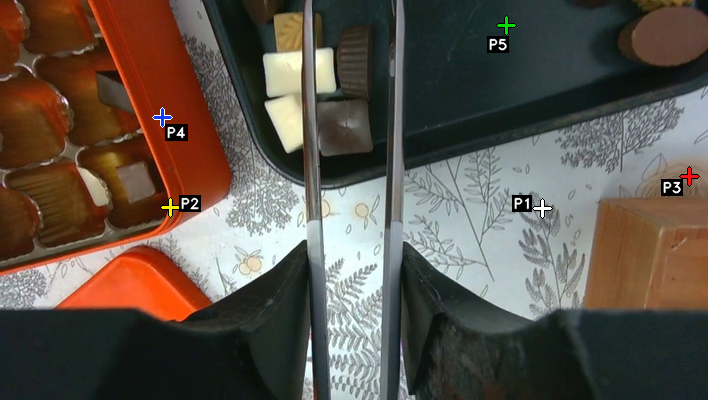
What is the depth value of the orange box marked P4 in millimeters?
Approximately 165mm.

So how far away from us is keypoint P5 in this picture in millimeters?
Approximately 183mm.

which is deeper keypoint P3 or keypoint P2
Keypoint P3.

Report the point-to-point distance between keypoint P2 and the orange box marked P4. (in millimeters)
Approximately 42mm.

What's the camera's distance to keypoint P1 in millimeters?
Approximately 207mm.

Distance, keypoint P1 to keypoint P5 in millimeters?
Approximately 102mm.

